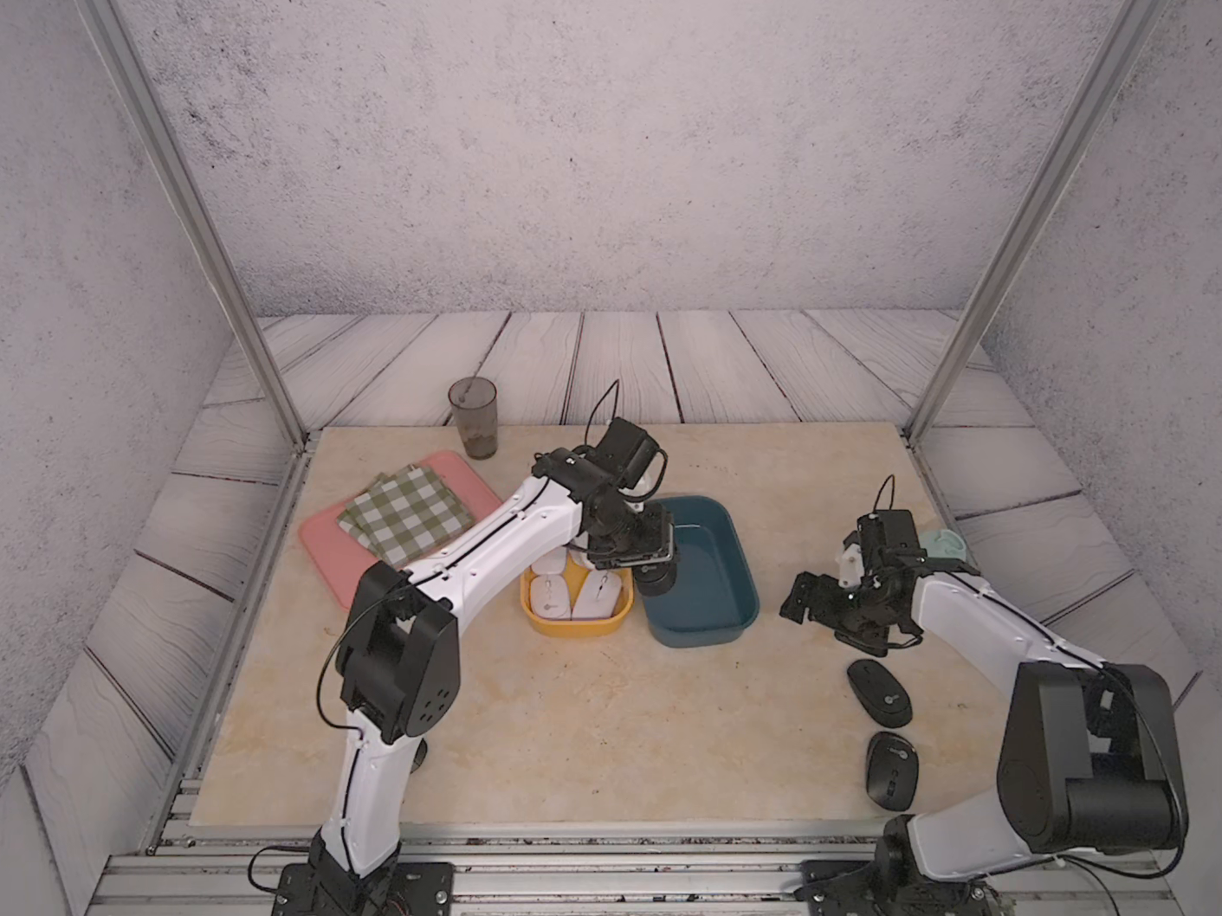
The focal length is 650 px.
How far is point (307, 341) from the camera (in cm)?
112.3
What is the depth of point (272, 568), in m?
1.078
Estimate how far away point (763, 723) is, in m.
0.890
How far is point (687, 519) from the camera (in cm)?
103.2
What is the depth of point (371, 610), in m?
0.529
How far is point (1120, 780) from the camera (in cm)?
45.0
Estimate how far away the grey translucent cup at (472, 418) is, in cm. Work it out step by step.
Endpoints: (472, 376), (472, 459)
True span ≈ 15.0 cm
Span in pixels = 459 − 376 = 83 px
Depth = focal length × true span ÷ span in pixels = 650 × 15.0 ÷ 83 = 117.5 cm
